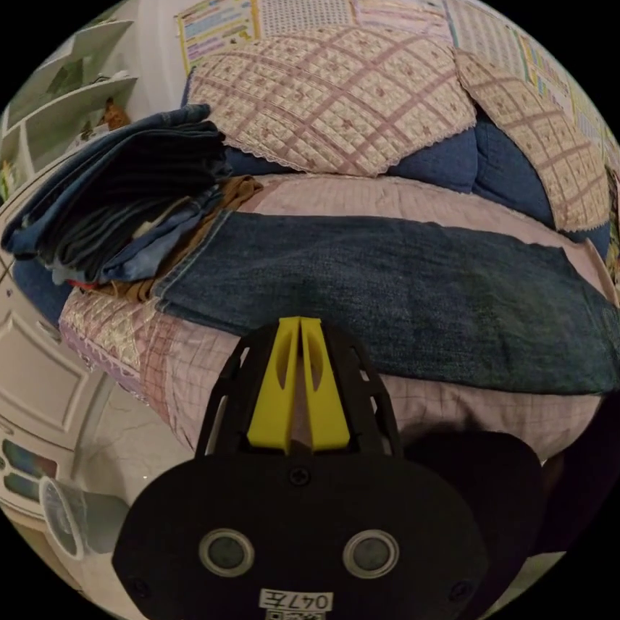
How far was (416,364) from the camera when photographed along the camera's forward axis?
0.280 metres

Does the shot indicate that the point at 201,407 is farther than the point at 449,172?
No

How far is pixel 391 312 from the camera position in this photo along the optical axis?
34.5 centimetres

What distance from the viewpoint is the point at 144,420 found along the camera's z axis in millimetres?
1174

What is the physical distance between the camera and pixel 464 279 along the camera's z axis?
1.253ft

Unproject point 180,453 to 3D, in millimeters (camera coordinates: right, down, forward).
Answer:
(-922, 1017, 1047)

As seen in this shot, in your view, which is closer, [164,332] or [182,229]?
[164,332]

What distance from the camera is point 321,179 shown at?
875 mm

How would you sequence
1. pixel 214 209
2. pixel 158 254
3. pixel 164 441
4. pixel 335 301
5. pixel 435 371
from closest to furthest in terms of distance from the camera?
pixel 435 371, pixel 335 301, pixel 158 254, pixel 214 209, pixel 164 441

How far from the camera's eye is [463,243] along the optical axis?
1.524 ft

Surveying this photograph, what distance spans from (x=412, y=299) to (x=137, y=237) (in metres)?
0.741

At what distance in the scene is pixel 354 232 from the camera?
1.658 ft

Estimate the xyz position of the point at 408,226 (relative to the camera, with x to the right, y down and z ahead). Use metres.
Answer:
(0.279, -0.237, 0.513)

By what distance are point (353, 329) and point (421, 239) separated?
0.337 metres

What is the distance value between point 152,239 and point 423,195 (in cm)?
104.6

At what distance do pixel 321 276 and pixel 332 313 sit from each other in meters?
0.093

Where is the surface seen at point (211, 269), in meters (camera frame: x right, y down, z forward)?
(-0.238, -0.101, 0.453)

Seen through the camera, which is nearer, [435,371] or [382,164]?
[435,371]

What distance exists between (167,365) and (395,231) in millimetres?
628

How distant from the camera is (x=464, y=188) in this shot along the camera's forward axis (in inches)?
33.40

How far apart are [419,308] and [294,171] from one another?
1.014 meters

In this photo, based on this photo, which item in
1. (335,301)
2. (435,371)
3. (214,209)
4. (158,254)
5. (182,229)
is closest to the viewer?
(435,371)

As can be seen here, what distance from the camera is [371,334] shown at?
32.5cm
